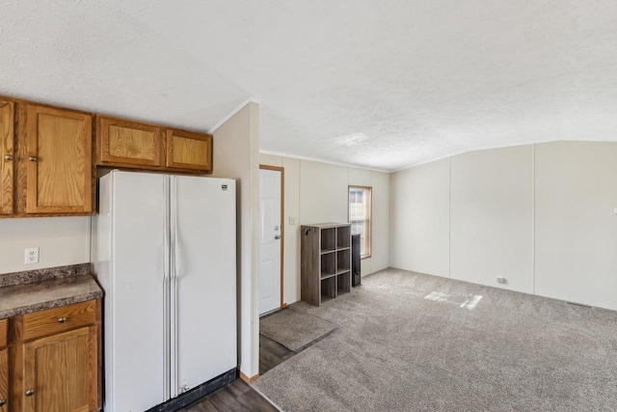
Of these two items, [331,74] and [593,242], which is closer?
[331,74]

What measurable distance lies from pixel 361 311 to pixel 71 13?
12.7ft

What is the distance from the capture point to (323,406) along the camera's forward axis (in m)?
1.97

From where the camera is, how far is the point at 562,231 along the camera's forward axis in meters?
4.05

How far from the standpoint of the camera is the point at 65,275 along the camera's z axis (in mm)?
2193

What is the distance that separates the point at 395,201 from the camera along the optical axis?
6047 mm

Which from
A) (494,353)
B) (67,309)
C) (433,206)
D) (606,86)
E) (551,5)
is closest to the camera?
(551,5)

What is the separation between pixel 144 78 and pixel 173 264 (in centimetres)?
130

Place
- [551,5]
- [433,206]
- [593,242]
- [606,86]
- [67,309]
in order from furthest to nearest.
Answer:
[433,206] → [593,242] → [606,86] → [67,309] → [551,5]

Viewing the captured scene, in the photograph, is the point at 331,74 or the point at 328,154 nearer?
the point at 331,74

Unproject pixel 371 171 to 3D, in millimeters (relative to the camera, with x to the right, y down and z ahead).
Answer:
(1321, -726, 5594)

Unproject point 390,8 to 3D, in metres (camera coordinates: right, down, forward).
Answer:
(0.43, -1.03, 1.39)

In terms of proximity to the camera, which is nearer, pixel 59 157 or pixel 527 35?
pixel 527 35

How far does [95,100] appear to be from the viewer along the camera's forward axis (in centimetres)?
198

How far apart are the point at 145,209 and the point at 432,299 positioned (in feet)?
13.4

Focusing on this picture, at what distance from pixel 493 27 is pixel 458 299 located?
381 cm

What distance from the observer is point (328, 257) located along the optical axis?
4.28m

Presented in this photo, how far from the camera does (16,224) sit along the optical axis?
2020mm

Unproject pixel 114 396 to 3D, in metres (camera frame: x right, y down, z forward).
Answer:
(-1.26, 1.23, 1.73)

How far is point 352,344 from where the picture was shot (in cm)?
282

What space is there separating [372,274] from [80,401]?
4.75 m

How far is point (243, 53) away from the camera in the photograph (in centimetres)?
167

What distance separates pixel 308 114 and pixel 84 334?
2.49 meters
